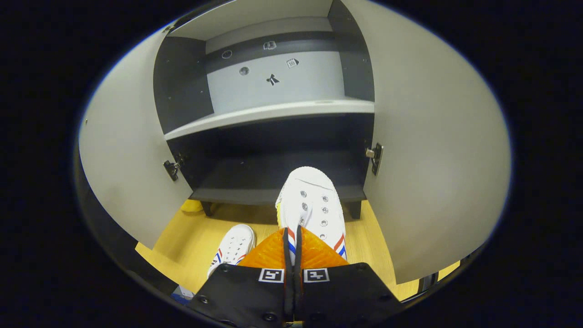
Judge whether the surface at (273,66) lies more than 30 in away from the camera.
No.
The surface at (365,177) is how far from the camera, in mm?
Roughly 282 mm.
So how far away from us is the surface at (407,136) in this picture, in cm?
Roughly 13.1 cm.
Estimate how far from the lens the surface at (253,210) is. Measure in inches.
Roughly 16.9 in.
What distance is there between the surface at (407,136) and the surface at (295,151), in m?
Roughly 0.401 m.
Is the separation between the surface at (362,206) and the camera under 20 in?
Yes.
